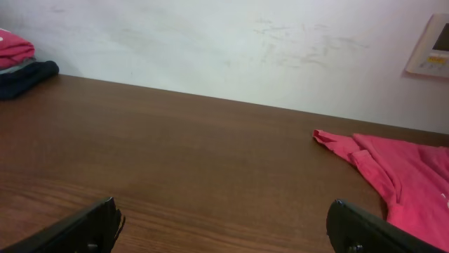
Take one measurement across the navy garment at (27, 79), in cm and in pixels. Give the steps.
True span: about 5.7 cm
Edge pixels: (23, 67), (31, 88)
Apparent span = sqrt((31 - 23)^2 + (88 - 67)^2) = 22 px
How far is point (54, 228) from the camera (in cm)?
6.5
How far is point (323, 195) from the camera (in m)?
0.345
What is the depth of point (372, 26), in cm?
49.1
